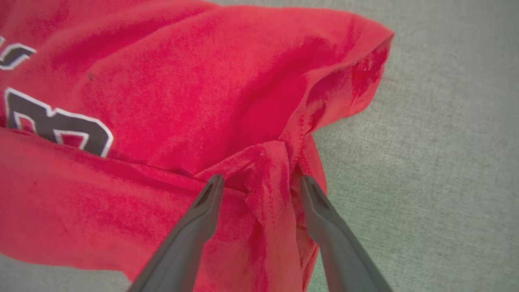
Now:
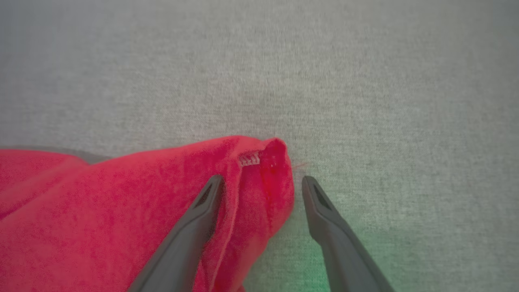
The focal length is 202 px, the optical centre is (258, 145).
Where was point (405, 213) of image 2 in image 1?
[449, 190]
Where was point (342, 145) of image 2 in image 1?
[413, 118]
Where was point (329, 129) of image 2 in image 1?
[406, 100]
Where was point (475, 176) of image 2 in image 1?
out of view
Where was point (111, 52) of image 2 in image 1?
out of view
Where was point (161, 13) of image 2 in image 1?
out of view
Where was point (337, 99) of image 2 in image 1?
[421, 74]
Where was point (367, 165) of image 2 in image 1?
[430, 142]
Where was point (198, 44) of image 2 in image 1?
out of view
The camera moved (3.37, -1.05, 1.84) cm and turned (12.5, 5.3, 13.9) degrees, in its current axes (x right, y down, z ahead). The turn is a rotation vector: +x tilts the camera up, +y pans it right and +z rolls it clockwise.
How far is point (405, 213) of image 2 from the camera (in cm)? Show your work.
Same point in image 1: (449, 190)
Lens distortion: too large to triangulate
Depth by eye ~ 10.8 cm
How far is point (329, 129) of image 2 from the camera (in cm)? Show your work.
Same point in image 1: (406, 100)
Lens distortion: small
With the camera's turn undone = (406, 100) rotated by (-12.5, -5.3, -13.9) degrees = (366, 117)
Shift in x = 366 - 329 = 37 px
Pixels from centre = 366 - 258 = 108 px
Depth = (focal length * move right - pixels from centre * move ahead) / shift = (202 * 3.37 - 108 * 1.84) / 37 = (680.74 - 198.72) / 37 = 482.02 / 37 = 13.0 cm
